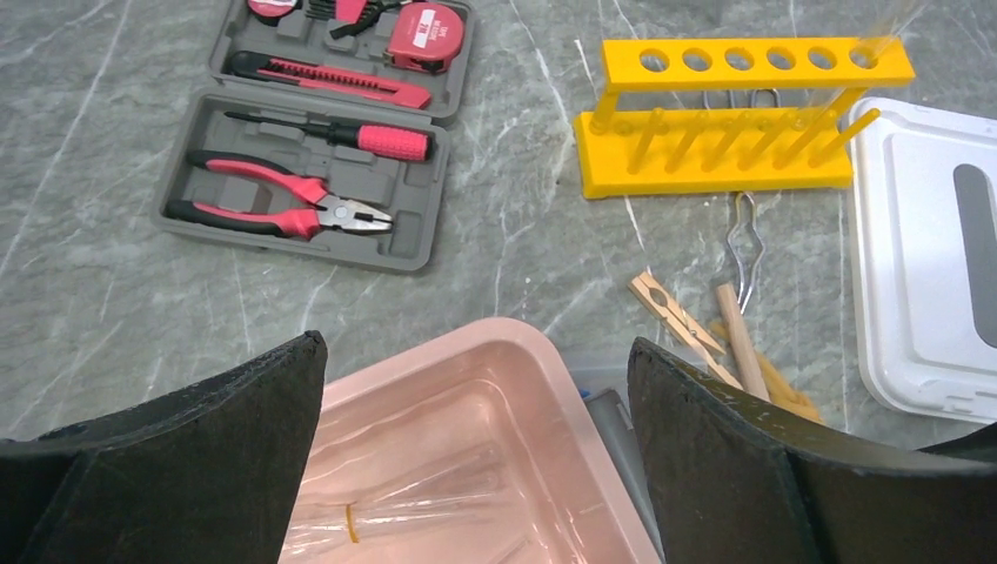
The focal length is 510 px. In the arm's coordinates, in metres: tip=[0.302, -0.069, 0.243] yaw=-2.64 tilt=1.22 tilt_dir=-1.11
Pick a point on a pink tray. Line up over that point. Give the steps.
Pink tray: at (479, 388)
Going straight down, the gripper lands at: (453, 412)
Error right in the image ~ 0.016 m
Error up in the image ~ 0.014 m
Image right, in the arm's axes = (cos(yaw), sin(yaw)) = (cos(-2.64), sin(-2.64)) = (-0.877, -0.481)
Image up, in the arm's axes = (-sin(yaw), cos(yaw)) = (0.481, -0.877)
Move = error right * image right + error up * image up = 0.016 * (-0.877, -0.481) + 0.014 * (0.481, -0.877) = (-0.007, -0.020) m
Target = tip + move = (0.302, -0.069) + (-0.007, -0.020) = (0.295, -0.089) m
Distance to move = sqrt((-0.007)**2 + (-0.020)**2) = 0.021 m
Lined up to begin with (within 0.02 m)? 0.021 >= 0.02, so no
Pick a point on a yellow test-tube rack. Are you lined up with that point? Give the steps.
Yellow test-tube rack: at (655, 159)
Going straight down, the gripper lands at: (453, 412)
Error right in the image ~ 0.158 m
Error up in the image ~ 0.204 m
Image right, in the arm's axes = (cos(yaw), sin(yaw)) = (cos(-2.64), sin(-2.64)) = (-0.877, -0.481)
Image up, in the arm's axes = (-sin(yaw), cos(yaw)) = (0.481, -0.877)
Move = error right * image right + error up * image up = 0.158 * (-0.877, -0.481) + 0.204 * (0.481, -0.877) = (-0.040, -0.255) m
Target = tip + move = (0.302, -0.069) + (-0.040, -0.255) = (0.262, -0.324) m
Distance to move = sqrt((-0.040)**2 + (-0.255)**2) = 0.258 m
Lined up (within 0.02 m)? 0.258 >= 0.02, so no
